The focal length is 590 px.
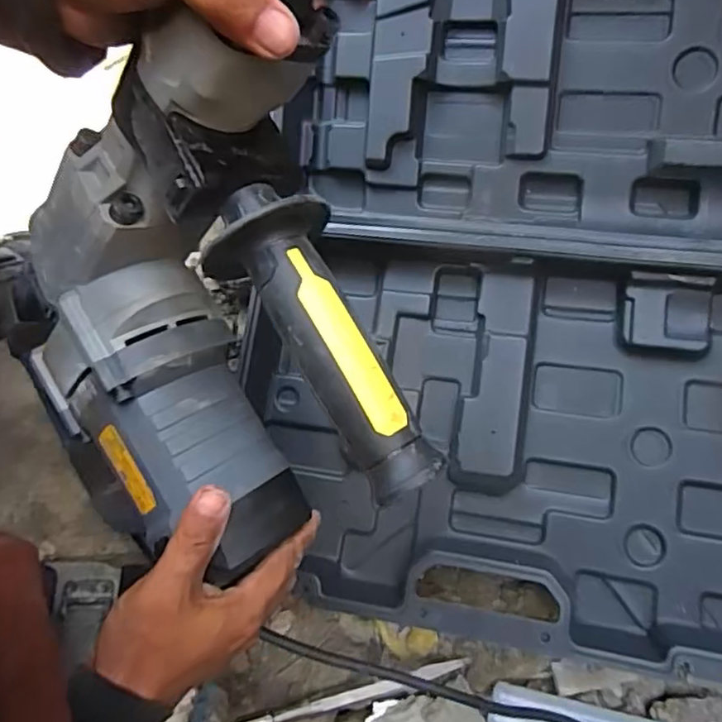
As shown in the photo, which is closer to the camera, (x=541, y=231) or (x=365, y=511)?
(x=541, y=231)

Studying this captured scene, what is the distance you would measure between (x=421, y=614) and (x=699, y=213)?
1.481ft

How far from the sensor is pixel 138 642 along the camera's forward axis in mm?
326

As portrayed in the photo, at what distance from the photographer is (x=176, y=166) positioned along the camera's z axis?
266 mm

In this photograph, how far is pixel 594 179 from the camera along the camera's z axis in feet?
1.810

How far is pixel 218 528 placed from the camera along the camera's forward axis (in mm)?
339

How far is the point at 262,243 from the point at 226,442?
152 mm

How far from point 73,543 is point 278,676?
0.776ft

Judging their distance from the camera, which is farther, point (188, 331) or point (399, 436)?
point (188, 331)

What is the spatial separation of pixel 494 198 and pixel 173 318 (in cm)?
36.1

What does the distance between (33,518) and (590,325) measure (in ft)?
1.756

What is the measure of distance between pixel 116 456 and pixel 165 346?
7.5 cm

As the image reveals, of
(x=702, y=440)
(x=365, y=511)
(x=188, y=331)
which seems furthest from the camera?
(x=365, y=511)

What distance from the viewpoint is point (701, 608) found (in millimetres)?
514

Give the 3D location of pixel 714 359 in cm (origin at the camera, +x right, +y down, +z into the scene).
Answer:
(34.3, -0.2, 53.5)

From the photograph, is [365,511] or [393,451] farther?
[365,511]

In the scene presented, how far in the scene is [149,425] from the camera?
0.360 meters

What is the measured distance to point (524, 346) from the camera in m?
0.558

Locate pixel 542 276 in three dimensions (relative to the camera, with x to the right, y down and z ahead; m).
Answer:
(0.184, -0.086, 0.571)

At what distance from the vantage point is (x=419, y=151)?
1.973ft

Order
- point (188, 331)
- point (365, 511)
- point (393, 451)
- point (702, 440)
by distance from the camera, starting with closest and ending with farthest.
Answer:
1. point (393, 451)
2. point (188, 331)
3. point (702, 440)
4. point (365, 511)

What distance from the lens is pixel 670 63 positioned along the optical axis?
1.697 ft

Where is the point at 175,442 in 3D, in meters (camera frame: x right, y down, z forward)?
(-0.105, 0.045, 0.360)
